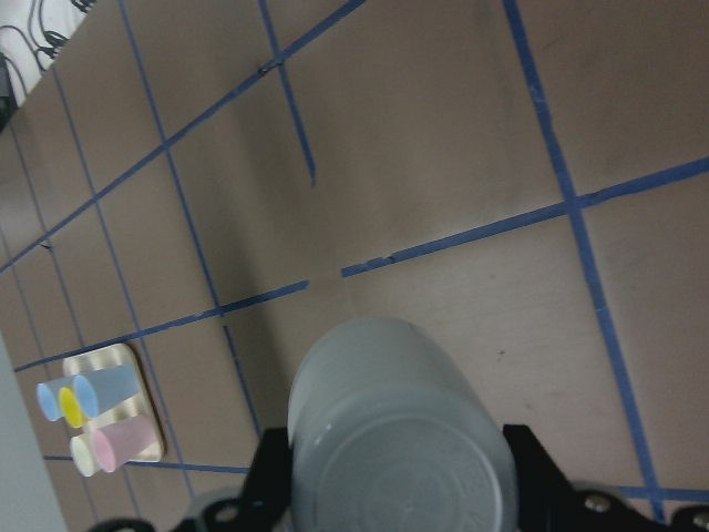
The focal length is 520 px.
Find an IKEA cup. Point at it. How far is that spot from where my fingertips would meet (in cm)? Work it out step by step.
Where the fingertips would meet: pixel (394, 451), depth ≈ 16.0 cm
IKEA cup: pixel (102, 388), depth ≈ 83.5 cm
Forward = object depth - fingertip depth = 83.5 - 16.0 = 67.5 cm
Right of the fingertips ≈ -42.4 cm
Down from the fingertips ≈ 14.1 cm
Total distance = √(forward² + right² + down²) = √(67.5² + (-42.4)² + 14.1²) = 80.9 cm
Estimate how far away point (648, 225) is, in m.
0.370
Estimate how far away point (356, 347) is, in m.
0.165
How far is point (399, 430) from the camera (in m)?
0.128
